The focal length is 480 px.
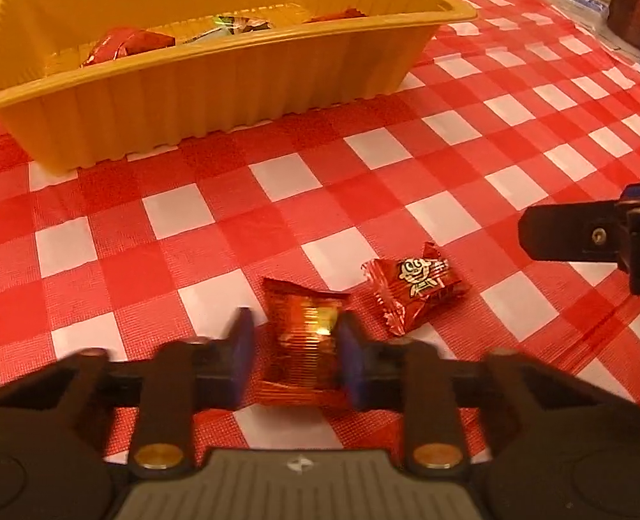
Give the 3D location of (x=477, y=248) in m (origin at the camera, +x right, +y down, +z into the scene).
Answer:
(0.073, -0.004, 0.212)

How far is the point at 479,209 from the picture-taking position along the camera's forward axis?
0.750 ft

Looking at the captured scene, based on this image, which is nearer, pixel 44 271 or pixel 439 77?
pixel 44 271

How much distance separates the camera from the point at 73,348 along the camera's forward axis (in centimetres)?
16.4

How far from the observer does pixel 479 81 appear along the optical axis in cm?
30.9

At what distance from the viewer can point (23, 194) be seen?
0.208 meters

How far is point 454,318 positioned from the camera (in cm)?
18.8

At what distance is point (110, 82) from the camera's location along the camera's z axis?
179 millimetres

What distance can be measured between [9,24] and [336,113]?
0.224 metres

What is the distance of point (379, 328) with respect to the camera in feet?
0.598

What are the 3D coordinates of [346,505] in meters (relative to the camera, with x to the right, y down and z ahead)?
(0.004, 0.031, 0.055)

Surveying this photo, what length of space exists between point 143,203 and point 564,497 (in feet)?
0.676

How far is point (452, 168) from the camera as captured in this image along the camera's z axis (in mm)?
246

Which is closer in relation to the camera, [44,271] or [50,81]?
[50,81]

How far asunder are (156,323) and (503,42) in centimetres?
35.4

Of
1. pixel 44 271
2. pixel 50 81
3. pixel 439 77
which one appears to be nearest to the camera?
pixel 50 81

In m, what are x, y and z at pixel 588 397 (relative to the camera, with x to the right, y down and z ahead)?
(0.050, 0.027, 0.076)

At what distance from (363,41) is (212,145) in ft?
0.318

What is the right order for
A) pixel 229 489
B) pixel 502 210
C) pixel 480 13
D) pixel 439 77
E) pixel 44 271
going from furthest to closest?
pixel 480 13 > pixel 439 77 > pixel 502 210 > pixel 44 271 > pixel 229 489

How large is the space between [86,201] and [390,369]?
175 millimetres

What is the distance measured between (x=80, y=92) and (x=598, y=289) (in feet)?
0.830

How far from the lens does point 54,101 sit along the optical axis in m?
0.173

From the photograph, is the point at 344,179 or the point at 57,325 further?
the point at 344,179
